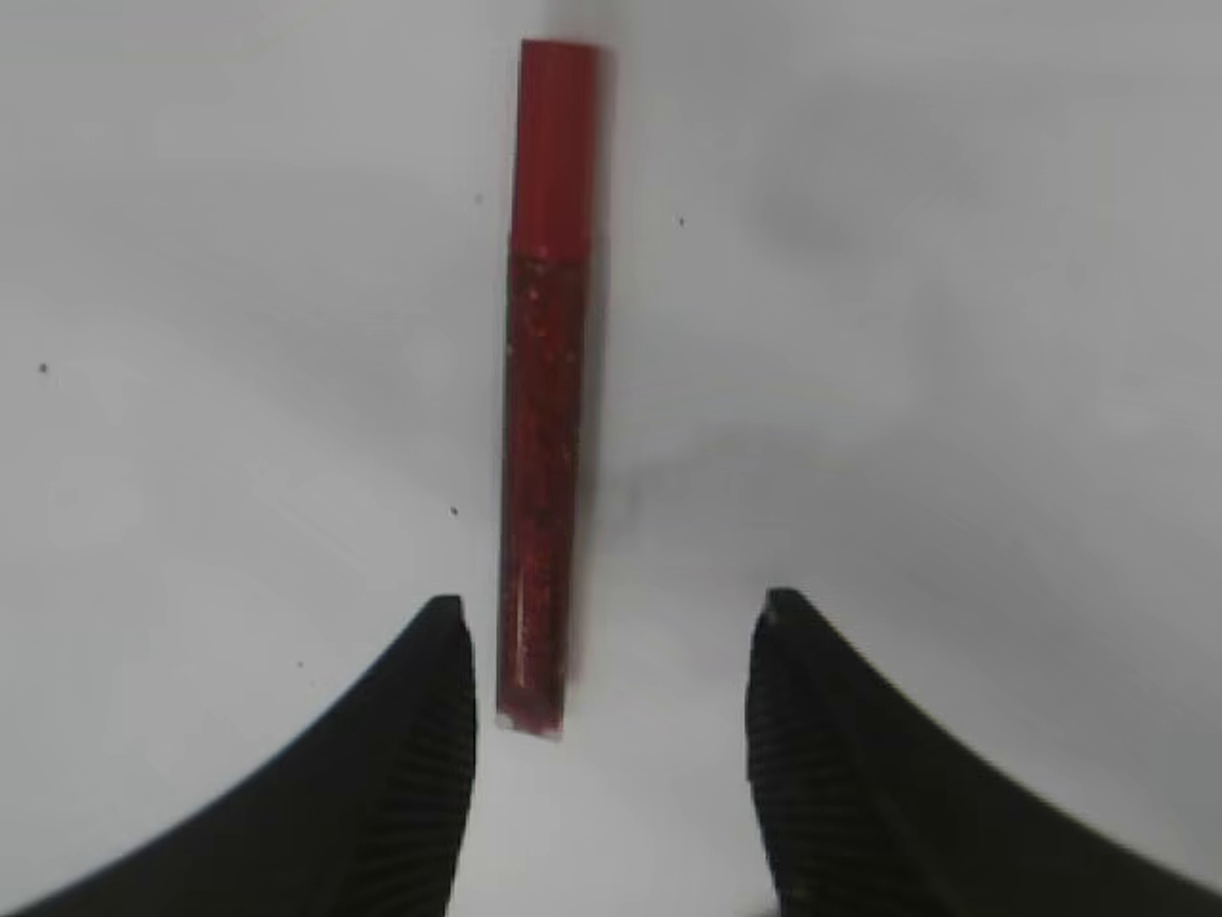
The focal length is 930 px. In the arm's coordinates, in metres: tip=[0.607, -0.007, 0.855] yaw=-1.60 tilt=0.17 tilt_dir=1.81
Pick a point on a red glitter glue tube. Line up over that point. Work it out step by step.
Red glitter glue tube: at (539, 383)
Where the gripper would land: (652, 409)
Error right in the picture ≈ -0.019 m
Error up in the picture ≈ 0.010 m
Picture right, in the arm's axes = (cos(yaw), sin(yaw)) = (cos(-1.60), sin(-1.60)) = (-0.029, -1.000)
Picture up, in the arm's axes = (-sin(yaw), cos(yaw)) = (1.000, -0.029)
Move = error right · picture right + error up · picture up = -0.019 · (-0.029, -1.000) + 0.010 · (1.000, -0.029) = (0.011, 0.019) m
Target = tip + move = (0.607, -0.007) + (0.011, 0.019) = (0.618, 0.012) m
Distance to move = √(0.011² + 0.019²) = 0.022 m
Lined up already (within 0.02 m)? 0.022 ≥ 0.02, so no
